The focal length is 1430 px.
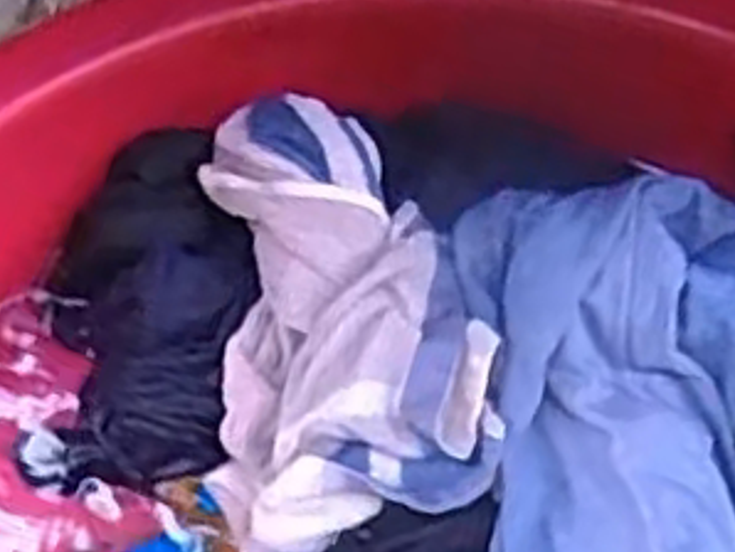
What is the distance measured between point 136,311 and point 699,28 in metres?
0.270

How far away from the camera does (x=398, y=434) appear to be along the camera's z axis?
572mm

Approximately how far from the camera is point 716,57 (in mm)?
615

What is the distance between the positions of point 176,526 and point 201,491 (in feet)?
0.063

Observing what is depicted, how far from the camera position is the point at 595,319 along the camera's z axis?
58.0 cm

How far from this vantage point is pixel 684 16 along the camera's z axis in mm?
612

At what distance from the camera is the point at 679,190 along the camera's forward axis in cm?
61.2

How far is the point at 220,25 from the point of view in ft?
2.019

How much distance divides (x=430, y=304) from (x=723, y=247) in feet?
0.406

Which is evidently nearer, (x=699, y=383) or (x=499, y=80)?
(x=699, y=383)

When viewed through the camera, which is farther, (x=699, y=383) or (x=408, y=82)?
(x=408, y=82)

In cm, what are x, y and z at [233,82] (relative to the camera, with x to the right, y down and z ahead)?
(-6.0, -8.5, 63.7)

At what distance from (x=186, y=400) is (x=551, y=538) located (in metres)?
0.171

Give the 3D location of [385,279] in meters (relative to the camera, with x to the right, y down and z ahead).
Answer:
(0.007, 0.002, 0.586)

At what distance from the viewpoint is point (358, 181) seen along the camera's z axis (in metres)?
0.600

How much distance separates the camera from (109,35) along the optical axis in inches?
23.71

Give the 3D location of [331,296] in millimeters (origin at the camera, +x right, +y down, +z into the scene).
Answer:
(-15, 9, 590)

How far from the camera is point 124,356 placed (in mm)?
639

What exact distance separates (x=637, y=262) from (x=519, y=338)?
0.055 meters

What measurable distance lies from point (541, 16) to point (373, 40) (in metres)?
0.073
